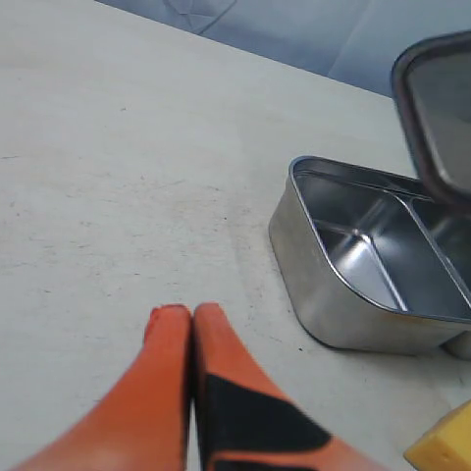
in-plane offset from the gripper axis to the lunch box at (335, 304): Right by 8.8 centimeters, down by 8.3 centimeters.
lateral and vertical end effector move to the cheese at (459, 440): Right by 15.1 centimeters, down by 14.2 centimeters.
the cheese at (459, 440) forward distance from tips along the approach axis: 10.9 centimeters.
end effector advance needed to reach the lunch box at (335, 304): 15.5 centimeters.
